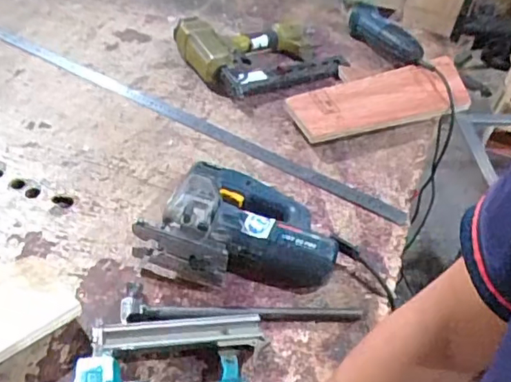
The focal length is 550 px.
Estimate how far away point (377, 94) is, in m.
0.98
